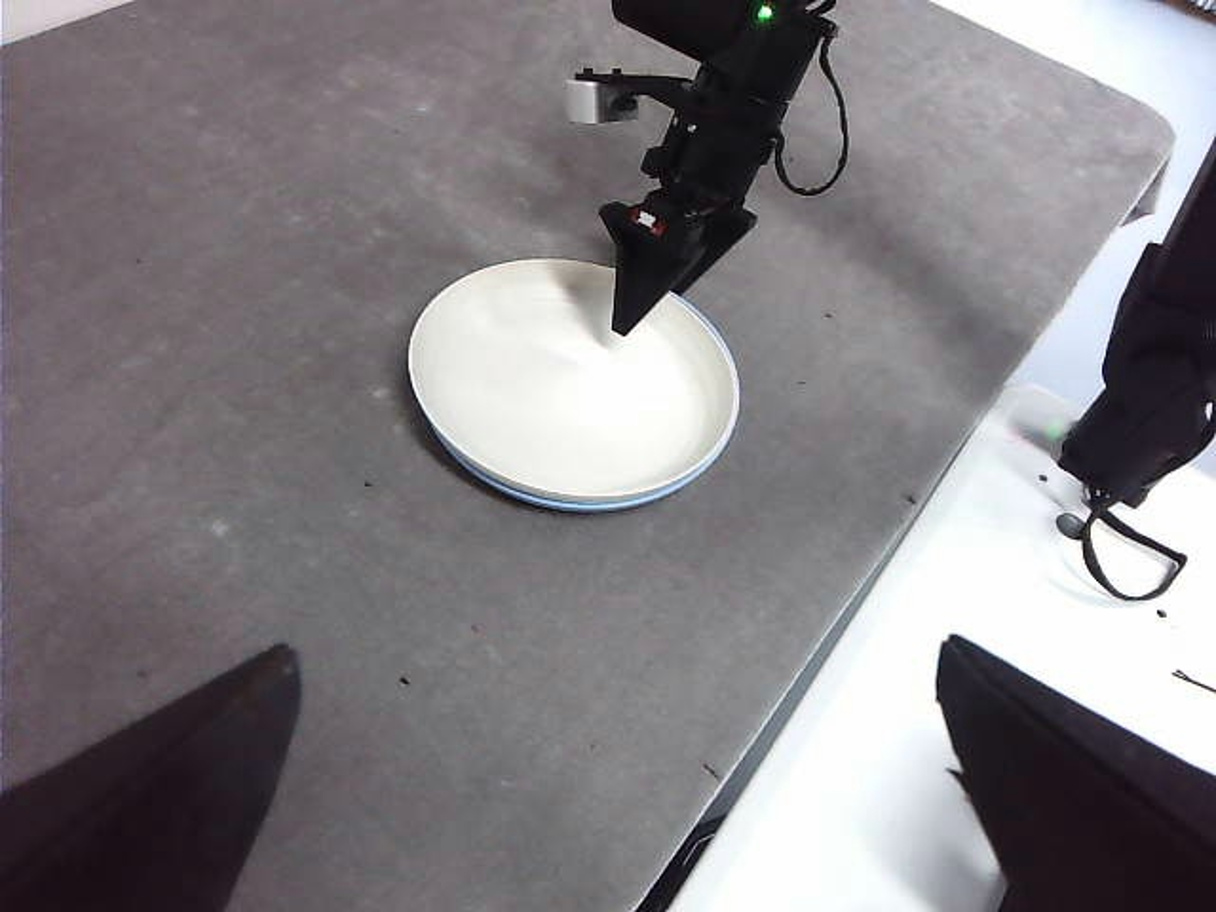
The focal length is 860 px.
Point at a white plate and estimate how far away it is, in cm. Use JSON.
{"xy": [559, 409], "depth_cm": 53.5}
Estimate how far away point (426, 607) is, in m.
0.456
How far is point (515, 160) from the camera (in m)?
0.691
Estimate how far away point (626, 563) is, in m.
0.487
